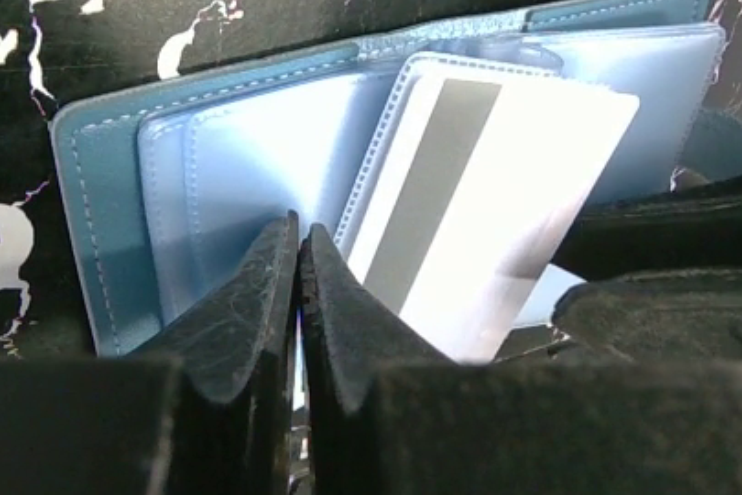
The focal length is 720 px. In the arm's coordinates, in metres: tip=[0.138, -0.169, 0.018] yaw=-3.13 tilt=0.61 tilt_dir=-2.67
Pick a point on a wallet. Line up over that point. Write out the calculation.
Wallet: at (178, 167)
Spot straight below the gripper: (279, 215)
Gap right in the image: about -0.023 m
Gap up in the image: about 0.025 m
Image right, in the arm's axes = (cos(yaw), sin(yaw)) = (cos(-3.13), sin(-3.13)) = (-1.000, -0.012)
Image up, in the arm's axes = (-sin(yaw), cos(yaw)) = (0.012, -1.000)
Move = gap right * image right + gap up * image up = -0.023 * (-1.000, -0.012) + 0.025 * (0.012, -1.000) = (0.023, -0.025) m
Target = tip + move = (0.138, -0.169) + (0.023, -0.025) = (0.161, -0.194) m
Length of the move = sqrt(0.023^2 + (-0.025)^2) = 0.034 m
Already lined up (within 0.02 m)? 0.034 >= 0.02, so no
